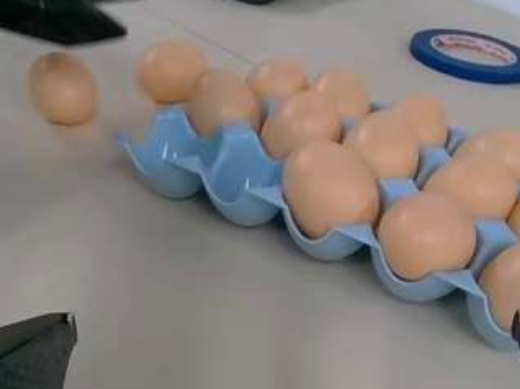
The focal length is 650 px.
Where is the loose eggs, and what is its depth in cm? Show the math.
Location: (64, 87)
Edge pixels: (28, 89), (98, 89)
Apparent size = 98 − 28 = 70 px
Actual size ≈ 4.0 cm
Distance = focal length × actual size ÷ apparent size = 650 × 4.0 ÷ 70 = 37.1 cm
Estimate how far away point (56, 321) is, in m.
0.101
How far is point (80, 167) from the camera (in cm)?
36.1
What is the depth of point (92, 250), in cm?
30.0
